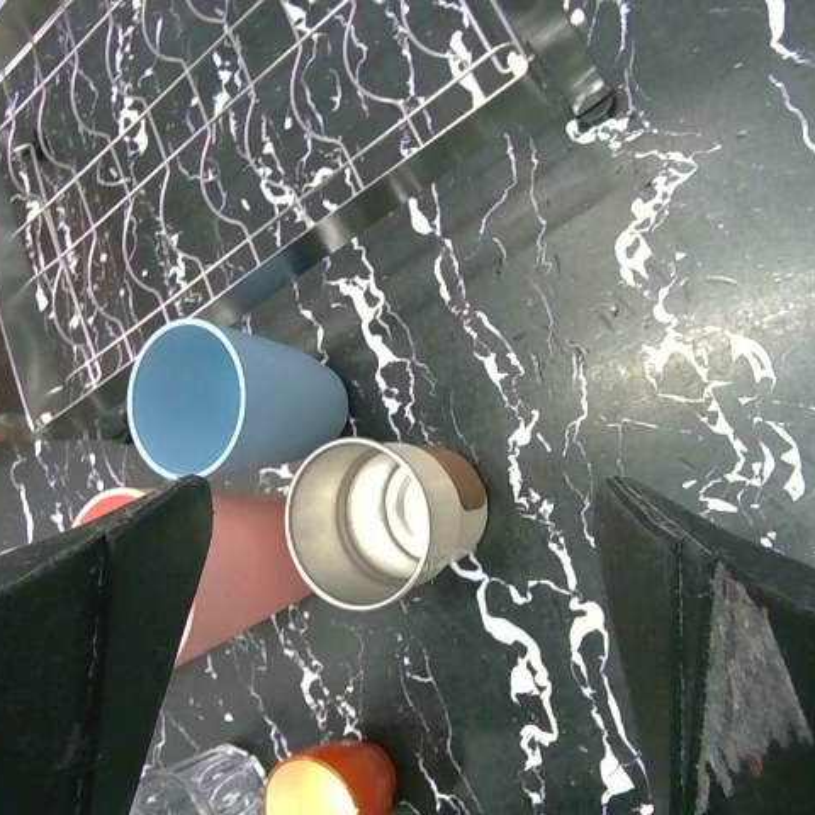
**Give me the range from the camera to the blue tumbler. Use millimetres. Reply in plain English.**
It's roughly 372 mm from the lens.

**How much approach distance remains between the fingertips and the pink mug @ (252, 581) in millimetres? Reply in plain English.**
Approx. 59 mm.

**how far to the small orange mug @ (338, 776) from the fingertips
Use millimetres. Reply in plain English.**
Roughly 253 mm.

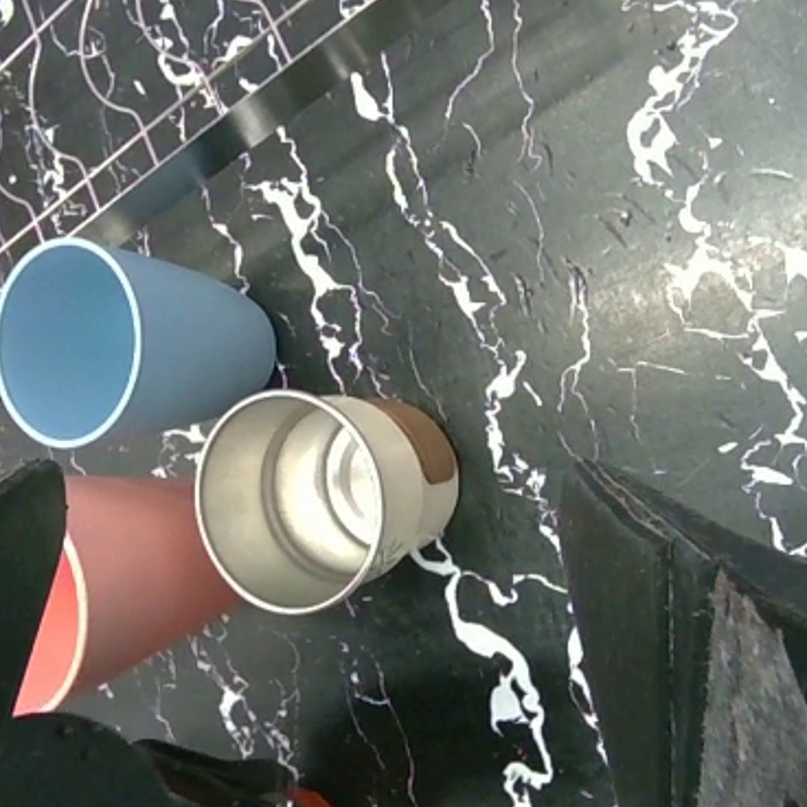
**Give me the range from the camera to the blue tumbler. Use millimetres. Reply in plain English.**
It's roughly 372 mm from the lens.

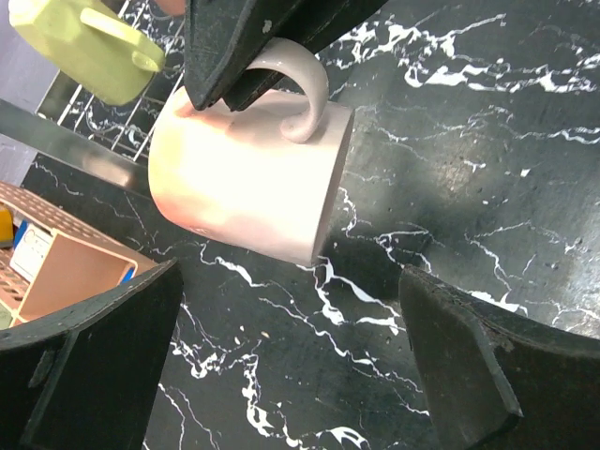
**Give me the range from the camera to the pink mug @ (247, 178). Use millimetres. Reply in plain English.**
It's roughly 158 mm from the lens.

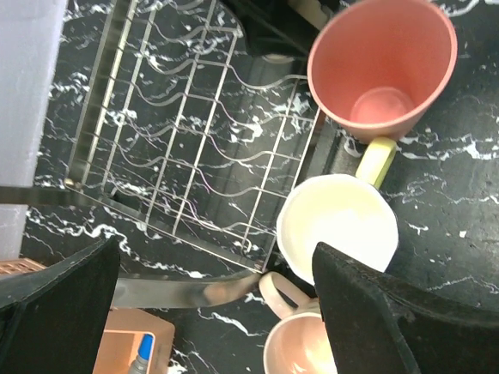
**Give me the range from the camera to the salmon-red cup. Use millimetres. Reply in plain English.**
It's roughly 276 mm from the lens.

